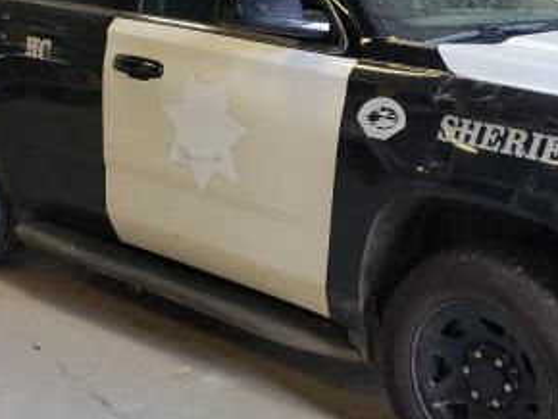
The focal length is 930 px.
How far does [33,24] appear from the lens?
385 cm

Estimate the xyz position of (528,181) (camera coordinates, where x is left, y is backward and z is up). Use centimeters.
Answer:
(-64, -232, 7)

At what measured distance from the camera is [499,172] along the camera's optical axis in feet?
7.80

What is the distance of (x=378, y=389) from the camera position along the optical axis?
3452mm

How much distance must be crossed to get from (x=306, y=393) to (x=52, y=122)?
1475 mm

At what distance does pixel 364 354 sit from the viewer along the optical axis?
2.95 m

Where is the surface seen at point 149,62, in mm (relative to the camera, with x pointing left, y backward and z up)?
(452, -3350, 521)

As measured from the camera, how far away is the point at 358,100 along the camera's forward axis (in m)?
2.70

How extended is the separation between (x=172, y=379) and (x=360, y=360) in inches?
33.9

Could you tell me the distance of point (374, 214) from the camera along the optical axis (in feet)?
8.90

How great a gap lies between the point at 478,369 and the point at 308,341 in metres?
0.62

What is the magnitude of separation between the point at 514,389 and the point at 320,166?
872 millimetres

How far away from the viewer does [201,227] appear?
3.31 metres

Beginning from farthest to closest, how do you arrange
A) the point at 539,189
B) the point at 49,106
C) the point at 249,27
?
the point at 49,106, the point at 249,27, the point at 539,189

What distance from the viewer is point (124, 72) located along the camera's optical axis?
344cm

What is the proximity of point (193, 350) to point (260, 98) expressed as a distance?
49.3 inches

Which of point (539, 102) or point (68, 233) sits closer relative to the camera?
point (539, 102)

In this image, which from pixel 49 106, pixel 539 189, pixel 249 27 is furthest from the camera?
pixel 49 106

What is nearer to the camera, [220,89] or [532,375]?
[532,375]

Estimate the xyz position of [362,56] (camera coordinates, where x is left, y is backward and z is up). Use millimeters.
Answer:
(-246, -2723, 452)

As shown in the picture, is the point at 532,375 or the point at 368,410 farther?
the point at 368,410

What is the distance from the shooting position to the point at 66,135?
12.4 ft

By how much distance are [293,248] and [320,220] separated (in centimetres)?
17
